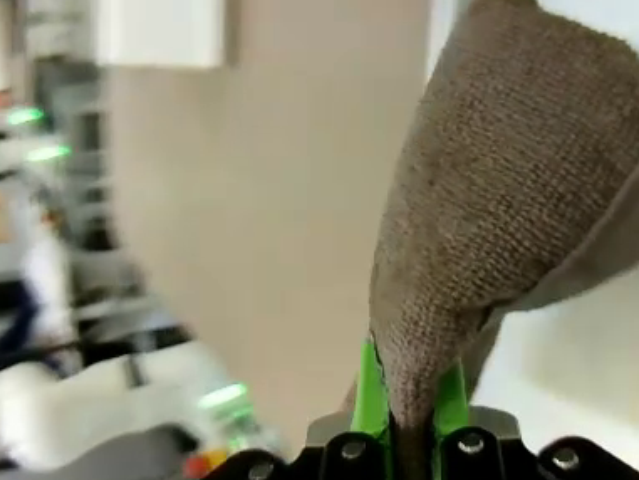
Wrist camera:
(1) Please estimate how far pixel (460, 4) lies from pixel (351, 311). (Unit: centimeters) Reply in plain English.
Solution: A straight line from pixel (460, 4) to pixel (351, 311) would be 22.8 cm long.
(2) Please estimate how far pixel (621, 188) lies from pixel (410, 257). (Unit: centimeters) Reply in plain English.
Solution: A straight line from pixel (621, 188) to pixel (410, 257) would be 4.2 cm long.
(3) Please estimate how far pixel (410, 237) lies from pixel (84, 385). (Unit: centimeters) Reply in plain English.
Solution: A straight line from pixel (410, 237) to pixel (84, 385) would be 80.3 cm long.
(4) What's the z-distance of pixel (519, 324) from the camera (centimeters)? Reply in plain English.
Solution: Judging by eye, pixel (519, 324) is 29.0 cm from the camera.
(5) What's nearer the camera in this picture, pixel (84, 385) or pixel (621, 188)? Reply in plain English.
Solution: The nearer to the camera, of pixel (84, 385) and pixel (621, 188), is pixel (621, 188).
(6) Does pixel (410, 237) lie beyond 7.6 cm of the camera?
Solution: Yes.
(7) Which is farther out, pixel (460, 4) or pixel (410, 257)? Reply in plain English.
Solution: Comparing pixel (410, 257) and pixel (460, 4), the more distant object is pixel (460, 4).
